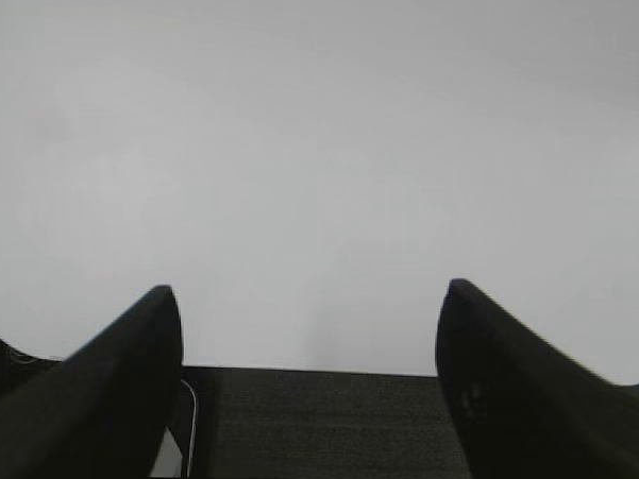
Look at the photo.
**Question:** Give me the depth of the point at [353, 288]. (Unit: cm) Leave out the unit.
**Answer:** 31.2

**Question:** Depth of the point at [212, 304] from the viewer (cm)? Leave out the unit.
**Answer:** 30.1

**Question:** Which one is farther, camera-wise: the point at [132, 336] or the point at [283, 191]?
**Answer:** point at [283, 191]

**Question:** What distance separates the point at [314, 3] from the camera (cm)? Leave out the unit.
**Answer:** 32.0

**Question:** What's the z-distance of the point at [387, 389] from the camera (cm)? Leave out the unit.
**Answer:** 102.3

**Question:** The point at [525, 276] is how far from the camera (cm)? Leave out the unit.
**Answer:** 32.6

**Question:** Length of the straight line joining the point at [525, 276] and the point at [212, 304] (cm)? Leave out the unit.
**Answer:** 19.1

